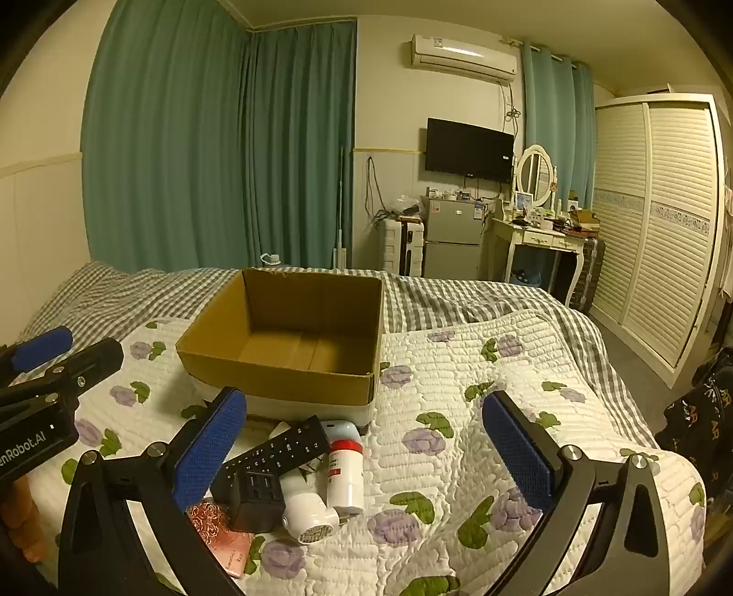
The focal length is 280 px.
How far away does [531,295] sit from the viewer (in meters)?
0.564

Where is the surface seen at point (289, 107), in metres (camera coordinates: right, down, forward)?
(-0.604, -1.592, 1.787)

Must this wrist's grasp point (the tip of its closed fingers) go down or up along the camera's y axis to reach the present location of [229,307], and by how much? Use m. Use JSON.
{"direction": "up", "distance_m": 0.037}

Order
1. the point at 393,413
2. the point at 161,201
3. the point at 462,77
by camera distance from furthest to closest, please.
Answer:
1. the point at 462,77
2. the point at 161,201
3. the point at 393,413

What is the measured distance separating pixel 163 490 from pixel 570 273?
2537 millimetres

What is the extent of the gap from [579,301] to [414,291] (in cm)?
214.9

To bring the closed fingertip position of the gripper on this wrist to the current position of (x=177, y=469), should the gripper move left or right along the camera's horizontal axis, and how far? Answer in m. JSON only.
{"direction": "left", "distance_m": 0.052}

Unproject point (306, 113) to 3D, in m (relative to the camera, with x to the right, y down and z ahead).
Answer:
(-0.465, -1.518, 1.806)

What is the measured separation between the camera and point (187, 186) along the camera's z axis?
4.169 ft

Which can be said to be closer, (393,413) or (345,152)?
(393,413)

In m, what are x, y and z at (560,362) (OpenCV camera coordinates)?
(0.300, 0.084, 0.354)

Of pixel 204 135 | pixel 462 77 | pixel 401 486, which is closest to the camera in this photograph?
pixel 401 486

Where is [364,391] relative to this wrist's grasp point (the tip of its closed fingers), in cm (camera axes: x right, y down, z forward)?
(-0.2, 4.1, 12.4)

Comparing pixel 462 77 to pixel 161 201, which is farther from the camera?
pixel 462 77

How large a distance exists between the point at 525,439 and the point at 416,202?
1.858m

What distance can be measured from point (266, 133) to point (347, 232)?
109.2cm

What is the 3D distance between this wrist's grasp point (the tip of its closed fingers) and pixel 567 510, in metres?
0.101

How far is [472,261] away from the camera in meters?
1.893

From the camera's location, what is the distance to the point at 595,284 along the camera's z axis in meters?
1.779

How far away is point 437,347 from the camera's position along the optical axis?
1.387 ft

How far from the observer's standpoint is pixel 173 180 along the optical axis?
3.710 ft

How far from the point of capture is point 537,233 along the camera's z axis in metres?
1.673

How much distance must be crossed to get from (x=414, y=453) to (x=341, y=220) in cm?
212.0

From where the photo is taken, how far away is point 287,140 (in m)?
1.911

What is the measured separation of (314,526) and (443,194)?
200.2cm

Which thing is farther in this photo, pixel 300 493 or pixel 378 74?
pixel 378 74

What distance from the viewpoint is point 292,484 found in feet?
0.741
